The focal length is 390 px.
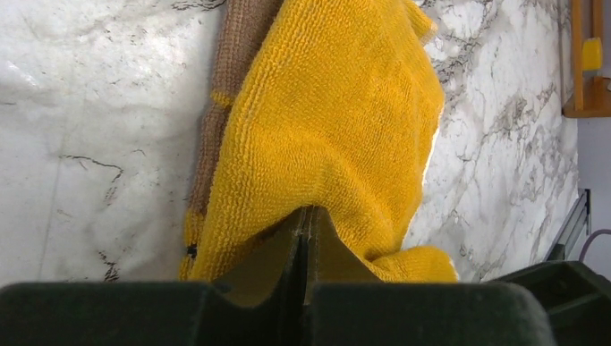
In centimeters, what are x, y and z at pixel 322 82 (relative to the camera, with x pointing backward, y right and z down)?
(-13.1, 0.6, -3.1)

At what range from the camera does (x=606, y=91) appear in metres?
0.54

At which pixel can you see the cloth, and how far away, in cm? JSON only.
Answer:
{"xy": [337, 118], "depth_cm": 14.4}

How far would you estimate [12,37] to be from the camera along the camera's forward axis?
0.09 meters

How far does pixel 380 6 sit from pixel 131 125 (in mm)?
93

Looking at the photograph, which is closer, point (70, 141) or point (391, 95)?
point (70, 141)

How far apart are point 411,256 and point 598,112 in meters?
0.47

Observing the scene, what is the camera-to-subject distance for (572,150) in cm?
58.4

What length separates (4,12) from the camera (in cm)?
9.0

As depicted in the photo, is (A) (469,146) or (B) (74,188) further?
(A) (469,146)

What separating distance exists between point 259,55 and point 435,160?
16.5cm

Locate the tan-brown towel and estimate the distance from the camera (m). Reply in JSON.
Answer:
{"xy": [250, 28], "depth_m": 0.128}

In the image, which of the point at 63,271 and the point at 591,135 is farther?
the point at 591,135

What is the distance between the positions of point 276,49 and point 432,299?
98 millimetres

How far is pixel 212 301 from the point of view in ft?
0.12

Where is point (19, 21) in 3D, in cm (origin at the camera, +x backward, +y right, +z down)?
(-9.2, -6.6, -3.5)

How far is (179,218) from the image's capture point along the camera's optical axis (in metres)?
0.12

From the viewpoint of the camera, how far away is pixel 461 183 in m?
0.28

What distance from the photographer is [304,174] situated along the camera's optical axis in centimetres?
13.0
